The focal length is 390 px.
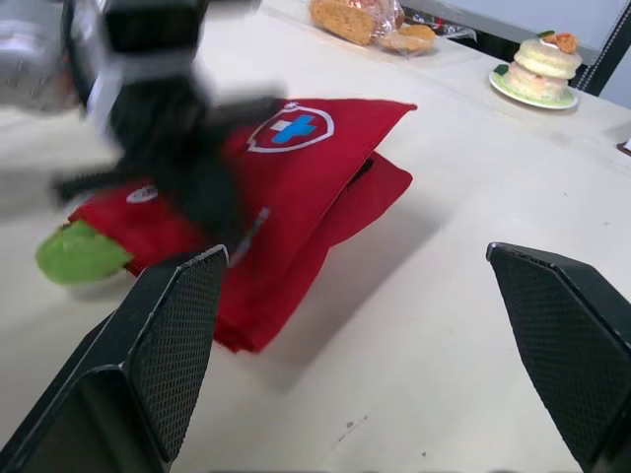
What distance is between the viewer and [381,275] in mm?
254

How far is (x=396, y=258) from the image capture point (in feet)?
0.877

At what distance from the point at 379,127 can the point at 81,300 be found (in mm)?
200

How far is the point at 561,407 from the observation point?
0.073 meters

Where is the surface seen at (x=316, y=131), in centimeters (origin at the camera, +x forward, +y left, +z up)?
(24.1, 0.0, 6.5)

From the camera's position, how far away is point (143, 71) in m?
0.175

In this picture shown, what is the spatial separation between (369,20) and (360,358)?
1.795ft

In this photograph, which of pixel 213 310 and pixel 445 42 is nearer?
pixel 213 310

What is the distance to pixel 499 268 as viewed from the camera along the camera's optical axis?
0.098 m

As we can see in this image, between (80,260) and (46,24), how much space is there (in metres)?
0.129

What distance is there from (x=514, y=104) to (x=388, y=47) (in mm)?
211

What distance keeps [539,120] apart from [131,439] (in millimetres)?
575

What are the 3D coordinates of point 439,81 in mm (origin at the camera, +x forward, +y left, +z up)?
(557, -177, 224)

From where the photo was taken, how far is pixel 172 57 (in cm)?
17.9

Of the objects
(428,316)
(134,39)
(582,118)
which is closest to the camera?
(134,39)

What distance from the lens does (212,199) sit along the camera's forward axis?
0.560 feet

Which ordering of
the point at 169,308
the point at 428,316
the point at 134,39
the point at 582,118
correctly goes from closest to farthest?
1. the point at 169,308
2. the point at 134,39
3. the point at 428,316
4. the point at 582,118

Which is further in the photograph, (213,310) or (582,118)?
(582,118)

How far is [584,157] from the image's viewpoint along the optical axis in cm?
43.8

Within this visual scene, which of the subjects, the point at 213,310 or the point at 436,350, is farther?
the point at 436,350

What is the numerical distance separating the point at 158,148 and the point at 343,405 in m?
0.152

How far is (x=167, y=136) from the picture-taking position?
17.9cm

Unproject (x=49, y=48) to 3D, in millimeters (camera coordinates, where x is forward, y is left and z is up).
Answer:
(207, 146, 101)
